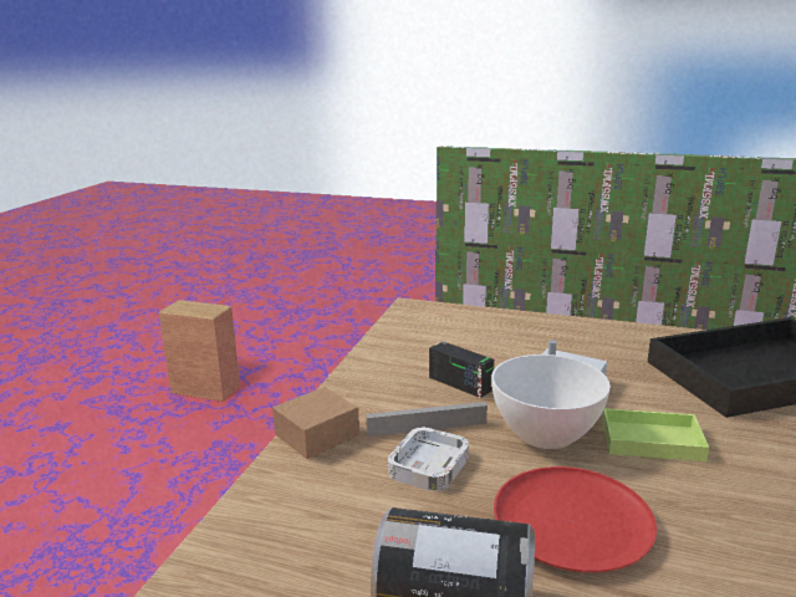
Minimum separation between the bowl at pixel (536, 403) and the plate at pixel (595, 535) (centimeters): 3.0
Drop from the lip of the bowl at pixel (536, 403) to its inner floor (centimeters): 6.1
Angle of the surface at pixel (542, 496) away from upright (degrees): 90
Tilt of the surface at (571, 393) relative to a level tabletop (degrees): 63
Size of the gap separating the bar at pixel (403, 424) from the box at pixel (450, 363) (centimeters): 4.6
